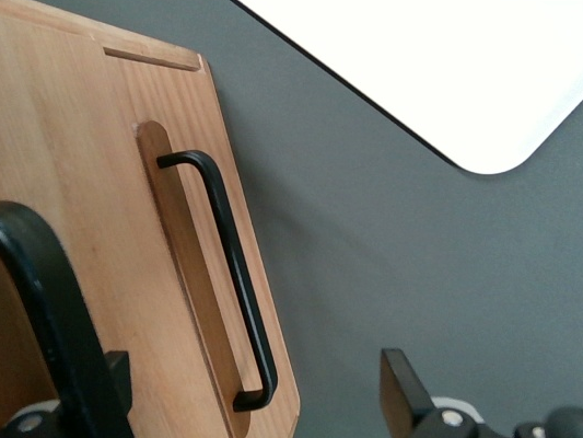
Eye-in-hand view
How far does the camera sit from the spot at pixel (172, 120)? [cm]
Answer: about 27.3 centimeters
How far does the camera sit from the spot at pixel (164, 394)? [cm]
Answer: about 20.4 centimeters
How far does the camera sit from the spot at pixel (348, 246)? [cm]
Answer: about 37.3 centimeters
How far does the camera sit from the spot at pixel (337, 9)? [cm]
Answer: about 32.2 centimeters
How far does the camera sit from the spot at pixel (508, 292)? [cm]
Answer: about 35.2 centimeters
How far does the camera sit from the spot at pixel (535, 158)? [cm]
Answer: about 32.1 centimeters
